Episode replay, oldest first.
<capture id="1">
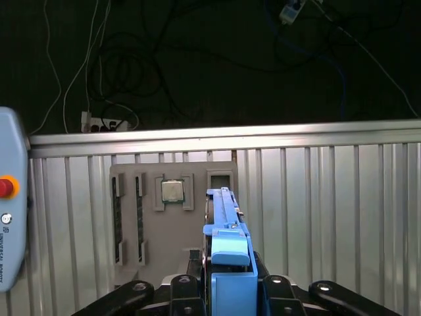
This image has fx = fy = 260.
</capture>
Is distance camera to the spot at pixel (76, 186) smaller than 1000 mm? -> Yes.
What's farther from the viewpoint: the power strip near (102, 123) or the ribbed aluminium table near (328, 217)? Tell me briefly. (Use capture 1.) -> My answer is the power strip.
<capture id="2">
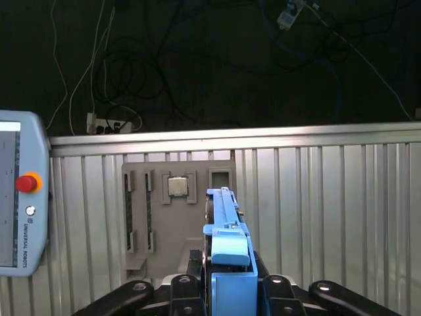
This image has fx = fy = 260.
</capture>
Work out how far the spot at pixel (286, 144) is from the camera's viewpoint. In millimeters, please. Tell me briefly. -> 477 mm.
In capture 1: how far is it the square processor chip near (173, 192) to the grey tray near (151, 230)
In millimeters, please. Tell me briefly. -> 78 mm
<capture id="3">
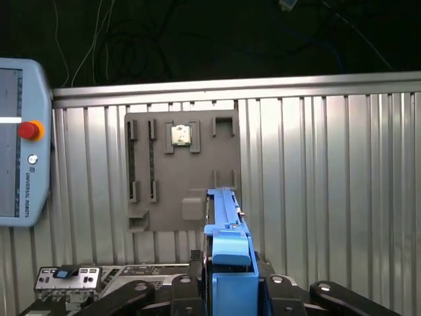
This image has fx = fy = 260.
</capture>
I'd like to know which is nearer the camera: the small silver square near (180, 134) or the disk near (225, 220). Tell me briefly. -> The disk is nearer.
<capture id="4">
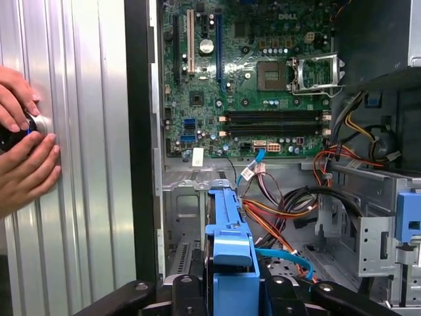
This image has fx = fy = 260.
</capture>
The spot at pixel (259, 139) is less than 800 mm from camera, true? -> Yes.
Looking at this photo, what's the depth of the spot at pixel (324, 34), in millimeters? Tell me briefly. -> Somewhere near 374 mm.
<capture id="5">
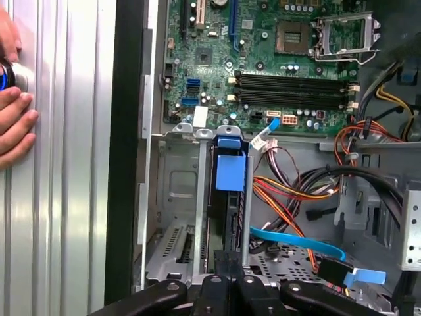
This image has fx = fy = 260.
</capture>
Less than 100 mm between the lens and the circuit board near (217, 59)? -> No.
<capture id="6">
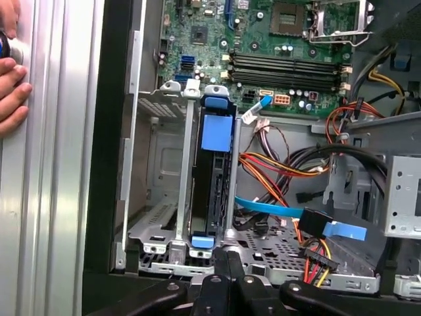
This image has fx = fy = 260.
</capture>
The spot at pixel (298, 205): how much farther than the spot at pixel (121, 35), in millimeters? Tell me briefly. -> by 179 mm
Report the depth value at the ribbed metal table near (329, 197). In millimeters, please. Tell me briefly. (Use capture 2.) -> It's 479 mm away.
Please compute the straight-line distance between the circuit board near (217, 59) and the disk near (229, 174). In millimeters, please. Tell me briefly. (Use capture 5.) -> They're about 193 mm apart.
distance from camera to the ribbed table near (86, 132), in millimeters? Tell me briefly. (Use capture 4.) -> That's 408 mm.
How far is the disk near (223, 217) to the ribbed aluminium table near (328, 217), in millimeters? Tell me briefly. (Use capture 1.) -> 325 mm
